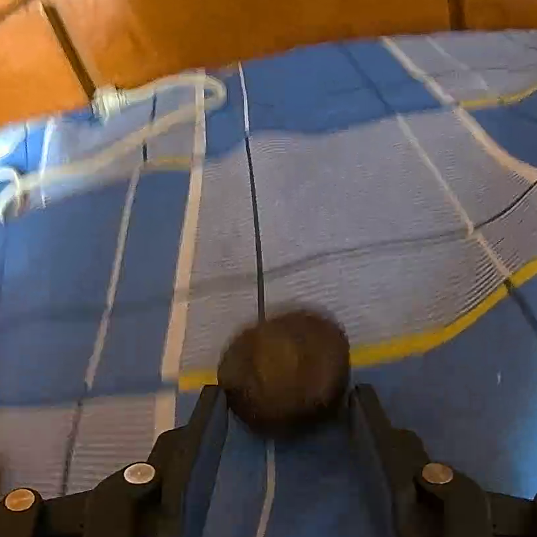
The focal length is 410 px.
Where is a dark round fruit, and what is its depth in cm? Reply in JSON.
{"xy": [286, 375], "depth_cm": 10.8}
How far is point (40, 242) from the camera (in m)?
0.222
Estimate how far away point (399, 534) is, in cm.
6.3
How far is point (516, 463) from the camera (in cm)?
9.6
